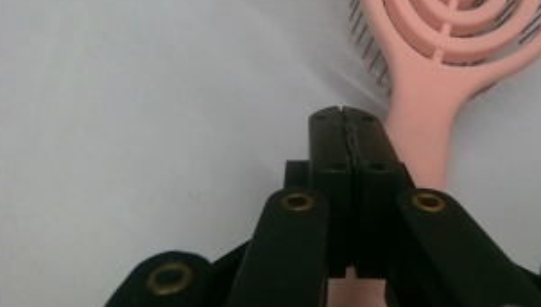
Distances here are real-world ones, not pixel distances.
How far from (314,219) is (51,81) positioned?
0.400ft

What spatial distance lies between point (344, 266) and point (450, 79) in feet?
0.23

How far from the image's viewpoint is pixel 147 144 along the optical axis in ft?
0.45

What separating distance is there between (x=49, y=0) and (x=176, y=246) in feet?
0.36

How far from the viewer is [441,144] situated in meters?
0.09

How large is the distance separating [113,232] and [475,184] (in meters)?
0.12

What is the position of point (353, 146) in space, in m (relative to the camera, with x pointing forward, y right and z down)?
(0.088, 0.019, -0.002)

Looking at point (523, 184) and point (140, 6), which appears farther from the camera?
point (140, 6)

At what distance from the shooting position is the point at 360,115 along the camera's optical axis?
0.336 ft

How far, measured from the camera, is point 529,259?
0.404 feet

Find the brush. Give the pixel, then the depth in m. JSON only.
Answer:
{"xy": [457, 15], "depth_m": 0.118}

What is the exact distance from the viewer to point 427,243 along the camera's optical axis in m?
0.06

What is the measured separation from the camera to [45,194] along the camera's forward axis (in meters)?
0.13

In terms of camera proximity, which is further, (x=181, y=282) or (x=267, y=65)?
(x=267, y=65)

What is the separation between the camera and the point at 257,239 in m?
0.06

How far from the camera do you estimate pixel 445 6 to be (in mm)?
119

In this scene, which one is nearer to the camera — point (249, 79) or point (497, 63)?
point (497, 63)

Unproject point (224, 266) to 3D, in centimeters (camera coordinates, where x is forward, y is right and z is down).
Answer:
(6.7, -0.7, 1.9)
